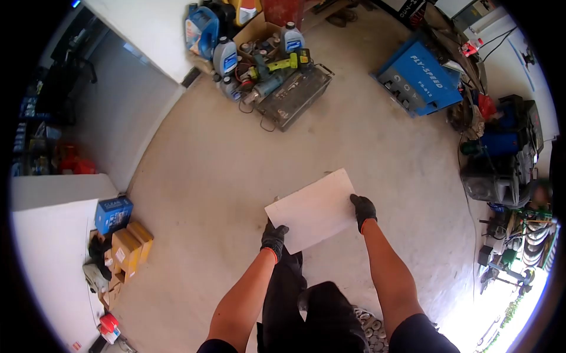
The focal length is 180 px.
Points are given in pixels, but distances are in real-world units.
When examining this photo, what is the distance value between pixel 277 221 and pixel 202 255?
2.395ft

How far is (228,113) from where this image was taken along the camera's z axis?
1.00 meters

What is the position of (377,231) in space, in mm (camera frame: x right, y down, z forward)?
(249, 140, 448)

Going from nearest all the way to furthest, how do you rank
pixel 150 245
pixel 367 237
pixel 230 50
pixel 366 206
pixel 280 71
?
1. pixel 367 237
2. pixel 366 206
3. pixel 230 50
4. pixel 280 71
5. pixel 150 245

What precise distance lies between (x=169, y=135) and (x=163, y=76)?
456 millimetres

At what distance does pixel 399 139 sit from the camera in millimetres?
1070

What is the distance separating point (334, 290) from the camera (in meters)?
0.61

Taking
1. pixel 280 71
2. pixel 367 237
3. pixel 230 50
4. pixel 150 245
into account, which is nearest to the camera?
pixel 367 237

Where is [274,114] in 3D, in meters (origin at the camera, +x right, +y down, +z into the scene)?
(-0.065, -0.320, 0.833)

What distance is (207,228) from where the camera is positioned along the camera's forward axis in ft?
3.32

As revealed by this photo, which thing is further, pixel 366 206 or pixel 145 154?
pixel 145 154

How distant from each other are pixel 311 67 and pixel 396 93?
2.153 feet

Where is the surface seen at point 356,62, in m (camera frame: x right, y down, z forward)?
(0.465, -0.808, 0.972)

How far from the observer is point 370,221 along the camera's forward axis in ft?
1.60

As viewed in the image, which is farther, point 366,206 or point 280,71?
point 280,71

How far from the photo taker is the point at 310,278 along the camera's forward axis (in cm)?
107.2

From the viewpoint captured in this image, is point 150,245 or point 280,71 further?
point 150,245

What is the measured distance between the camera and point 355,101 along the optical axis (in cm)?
106.4

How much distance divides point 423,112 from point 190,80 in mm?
1647

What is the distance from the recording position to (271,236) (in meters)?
0.51

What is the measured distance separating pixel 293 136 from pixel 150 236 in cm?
122.7

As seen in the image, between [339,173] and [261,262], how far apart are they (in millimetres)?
376

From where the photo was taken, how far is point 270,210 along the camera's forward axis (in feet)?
1.95
